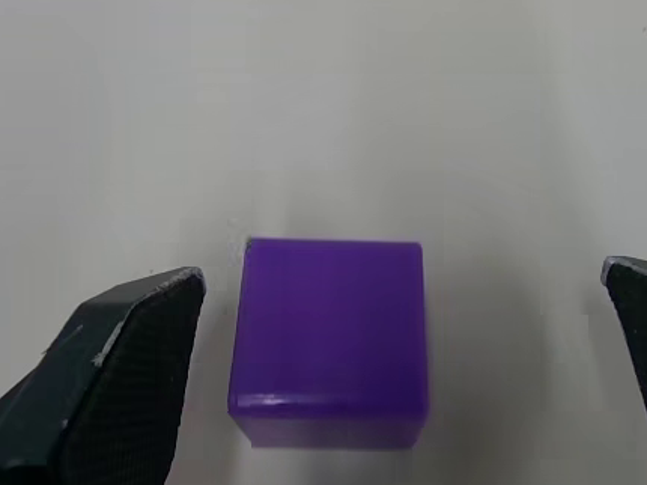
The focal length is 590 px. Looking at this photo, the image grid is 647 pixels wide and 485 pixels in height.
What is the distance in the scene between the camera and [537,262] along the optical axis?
123 mm

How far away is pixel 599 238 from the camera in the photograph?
4.95 inches

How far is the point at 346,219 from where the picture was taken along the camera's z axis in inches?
5.12

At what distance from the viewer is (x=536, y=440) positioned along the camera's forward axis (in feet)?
0.343

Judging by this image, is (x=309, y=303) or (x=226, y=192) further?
(x=226, y=192)

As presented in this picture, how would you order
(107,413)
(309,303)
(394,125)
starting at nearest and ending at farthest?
1. (107,413)
2. (309,303)
3. (394,125)

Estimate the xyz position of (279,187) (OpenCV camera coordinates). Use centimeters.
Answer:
(-1.0, -1.3, 13.5)

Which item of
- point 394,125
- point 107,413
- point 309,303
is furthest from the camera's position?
point 394,125

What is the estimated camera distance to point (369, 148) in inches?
5.51

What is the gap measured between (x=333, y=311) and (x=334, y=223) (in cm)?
4.2

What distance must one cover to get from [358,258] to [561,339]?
0.049 meters

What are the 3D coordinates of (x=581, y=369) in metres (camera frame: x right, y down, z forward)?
(0.050, 0.024, 0.111)

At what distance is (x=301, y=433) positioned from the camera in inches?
3.72

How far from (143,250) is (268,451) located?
0.165 ft

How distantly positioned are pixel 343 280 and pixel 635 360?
4.8 centimetres

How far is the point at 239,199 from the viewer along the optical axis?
134mm

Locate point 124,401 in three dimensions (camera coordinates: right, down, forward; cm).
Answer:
(-2.3, 1.8, 7.0)

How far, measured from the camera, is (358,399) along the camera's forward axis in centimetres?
8.4

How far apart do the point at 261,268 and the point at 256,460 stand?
36 millimetres

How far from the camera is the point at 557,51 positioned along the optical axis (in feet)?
0.514

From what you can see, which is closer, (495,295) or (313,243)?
(313,243)

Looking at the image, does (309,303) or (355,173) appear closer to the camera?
(309,303)
